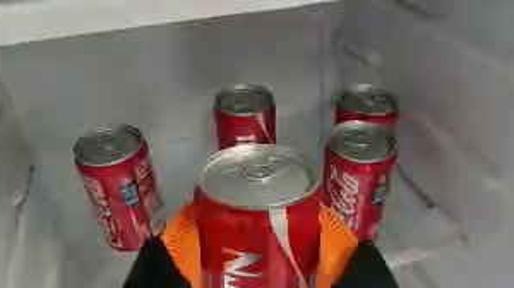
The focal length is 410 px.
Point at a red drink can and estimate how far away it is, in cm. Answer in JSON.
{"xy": [242, 107], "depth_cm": 36.2}
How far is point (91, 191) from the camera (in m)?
0.321
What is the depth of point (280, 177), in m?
0.173
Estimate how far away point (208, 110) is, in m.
0.510
